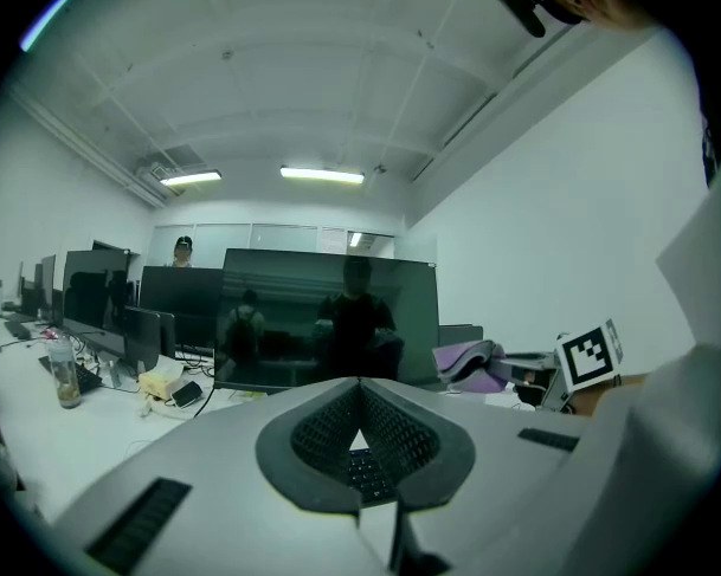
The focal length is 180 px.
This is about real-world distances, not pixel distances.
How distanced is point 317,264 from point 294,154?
3.575 meters

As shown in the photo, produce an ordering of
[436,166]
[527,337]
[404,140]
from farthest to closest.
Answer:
[436,166]
[404,140]
[527,337]

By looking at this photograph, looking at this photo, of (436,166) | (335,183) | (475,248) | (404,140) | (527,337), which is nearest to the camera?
(527,337)

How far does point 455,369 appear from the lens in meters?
0.271

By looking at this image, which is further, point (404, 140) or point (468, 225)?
point (404, 140)

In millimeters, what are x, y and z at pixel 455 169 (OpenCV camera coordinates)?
(1448, -1831, 2277)

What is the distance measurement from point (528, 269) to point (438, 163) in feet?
8.473

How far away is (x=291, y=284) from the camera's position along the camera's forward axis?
1.509 ft

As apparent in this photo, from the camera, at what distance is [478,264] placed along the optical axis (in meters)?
1.770

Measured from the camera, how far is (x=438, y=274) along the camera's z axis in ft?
8.072

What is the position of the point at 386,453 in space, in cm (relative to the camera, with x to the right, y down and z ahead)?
(1.4, 8.9, 7.5)

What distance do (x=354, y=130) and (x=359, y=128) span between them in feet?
0.320

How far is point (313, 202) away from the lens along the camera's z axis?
3.240m

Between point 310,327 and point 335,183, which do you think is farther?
point 335,183

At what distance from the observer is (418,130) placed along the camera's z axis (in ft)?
7.665

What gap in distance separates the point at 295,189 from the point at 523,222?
363.4 centimetres

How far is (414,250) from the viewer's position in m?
3.194

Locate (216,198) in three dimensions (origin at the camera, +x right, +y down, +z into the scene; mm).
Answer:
(-2984, -1875, 2901)

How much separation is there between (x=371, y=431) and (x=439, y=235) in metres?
2.840

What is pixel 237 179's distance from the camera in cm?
296.1

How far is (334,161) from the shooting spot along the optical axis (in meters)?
3.051

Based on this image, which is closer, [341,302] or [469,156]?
[341,302]

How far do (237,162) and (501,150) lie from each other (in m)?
4.630
